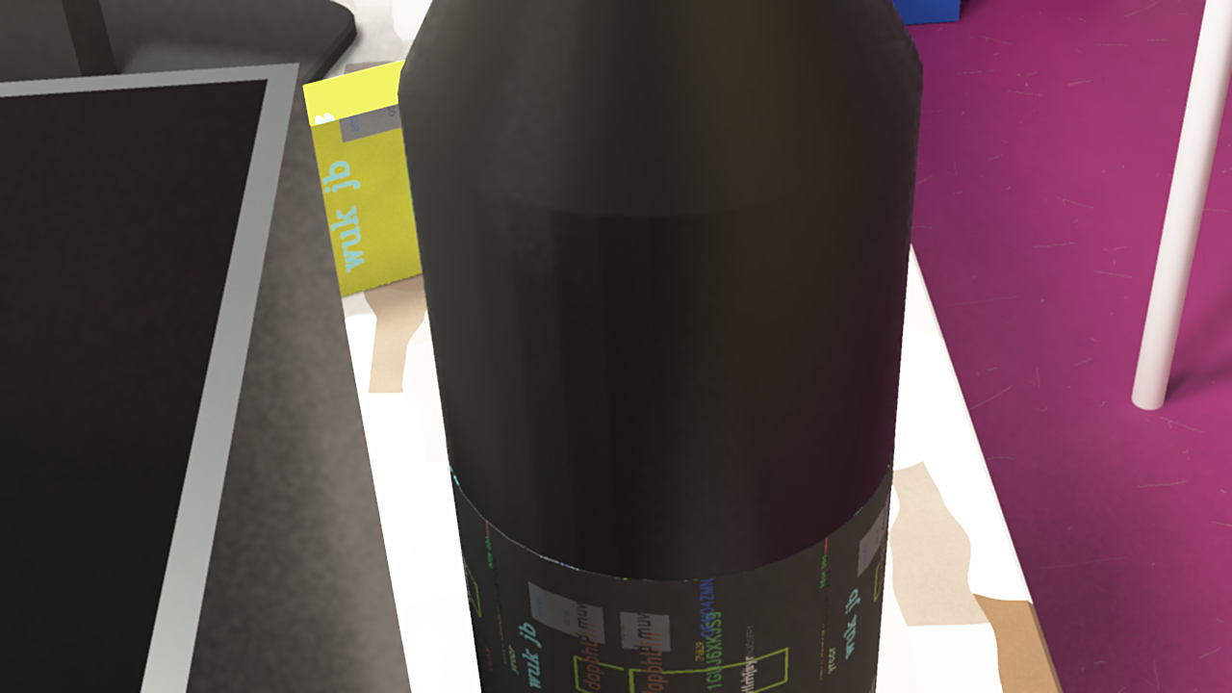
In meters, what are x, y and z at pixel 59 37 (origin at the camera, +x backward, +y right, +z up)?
(-0.713, -0.233, 0.129)

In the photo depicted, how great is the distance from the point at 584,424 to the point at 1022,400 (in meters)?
1.336

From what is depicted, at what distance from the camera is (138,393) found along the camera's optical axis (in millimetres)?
357

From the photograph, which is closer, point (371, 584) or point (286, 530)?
point (286, 530)

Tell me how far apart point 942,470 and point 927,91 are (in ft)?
4.973

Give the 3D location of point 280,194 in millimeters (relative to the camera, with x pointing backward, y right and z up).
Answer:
(-287, -56, 25)

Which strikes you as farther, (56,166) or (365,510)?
(365,510)

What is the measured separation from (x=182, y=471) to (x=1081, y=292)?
1.429m

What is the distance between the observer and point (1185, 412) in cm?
154.0

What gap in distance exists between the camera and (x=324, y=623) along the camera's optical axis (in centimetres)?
30.2

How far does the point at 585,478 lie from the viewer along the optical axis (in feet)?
0.949

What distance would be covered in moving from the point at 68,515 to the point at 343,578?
0.085 metres

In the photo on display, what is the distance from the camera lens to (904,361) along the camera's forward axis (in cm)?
59.0

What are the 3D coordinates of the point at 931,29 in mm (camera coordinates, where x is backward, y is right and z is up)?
(-2118, 391, 393)

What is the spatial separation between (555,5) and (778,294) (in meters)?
0.056

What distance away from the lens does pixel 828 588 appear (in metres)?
0.317

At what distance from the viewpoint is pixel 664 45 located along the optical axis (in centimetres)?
24.8

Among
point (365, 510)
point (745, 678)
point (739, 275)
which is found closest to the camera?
point (739, 275)

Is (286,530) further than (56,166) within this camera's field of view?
No

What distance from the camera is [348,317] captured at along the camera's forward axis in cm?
62.3

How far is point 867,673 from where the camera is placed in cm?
35.2

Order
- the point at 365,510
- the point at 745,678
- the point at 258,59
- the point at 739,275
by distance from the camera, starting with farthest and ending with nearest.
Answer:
the point at 258,59 → the point at 365,510 → the point at 745,678 → the point at 739,275

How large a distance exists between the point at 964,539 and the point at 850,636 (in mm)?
198
